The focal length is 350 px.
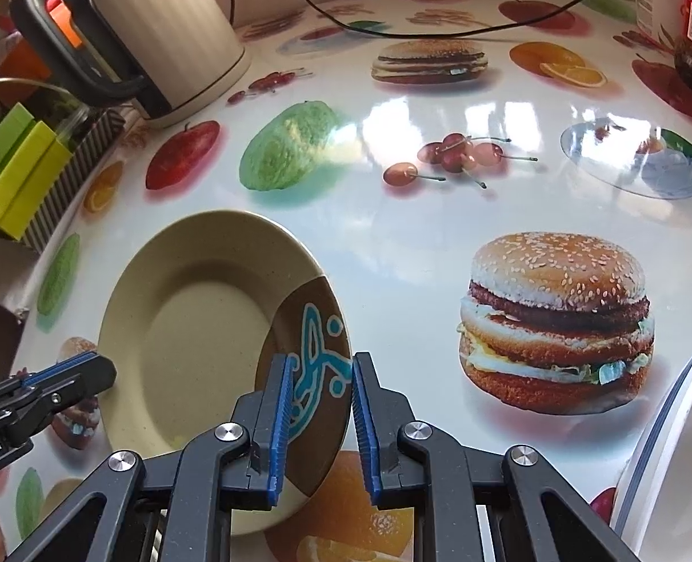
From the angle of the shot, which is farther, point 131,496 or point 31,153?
point 31,153

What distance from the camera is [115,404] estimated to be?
0.145 meters

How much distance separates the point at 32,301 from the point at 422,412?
1.308ft

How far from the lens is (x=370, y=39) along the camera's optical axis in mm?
278

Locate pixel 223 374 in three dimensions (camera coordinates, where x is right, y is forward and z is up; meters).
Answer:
(-0.052, 0.141, -0.041)

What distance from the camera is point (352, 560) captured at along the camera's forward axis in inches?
4.32

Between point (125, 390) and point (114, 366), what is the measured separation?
0.58 inches

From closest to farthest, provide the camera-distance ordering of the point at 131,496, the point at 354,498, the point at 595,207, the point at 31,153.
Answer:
1. the point at 131,496
2. the point at 354,498
3. the point at 595,207
4. the point at 31,153

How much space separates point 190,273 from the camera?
6.34 inches

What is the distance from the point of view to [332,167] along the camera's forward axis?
206mm

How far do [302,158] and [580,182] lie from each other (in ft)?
0.559

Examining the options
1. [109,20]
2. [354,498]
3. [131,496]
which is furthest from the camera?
[109,20]

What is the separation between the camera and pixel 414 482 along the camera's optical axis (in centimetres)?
6.7

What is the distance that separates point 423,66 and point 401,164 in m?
0.111

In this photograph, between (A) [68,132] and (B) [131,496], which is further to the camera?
(A) [68,132]

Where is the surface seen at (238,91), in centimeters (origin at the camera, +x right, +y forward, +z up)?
(-10.3, 29.8, 18.7)

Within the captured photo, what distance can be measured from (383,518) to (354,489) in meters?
0.018

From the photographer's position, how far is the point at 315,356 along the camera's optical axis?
0.397 feet

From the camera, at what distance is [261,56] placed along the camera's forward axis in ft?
1.083

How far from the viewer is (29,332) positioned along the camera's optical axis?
0.814ft

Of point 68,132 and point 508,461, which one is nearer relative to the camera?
point 508,461

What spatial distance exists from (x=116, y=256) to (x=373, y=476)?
0.862 ft

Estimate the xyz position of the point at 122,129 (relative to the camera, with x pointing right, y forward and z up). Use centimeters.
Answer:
(-31.1, 38.8, 21.5)
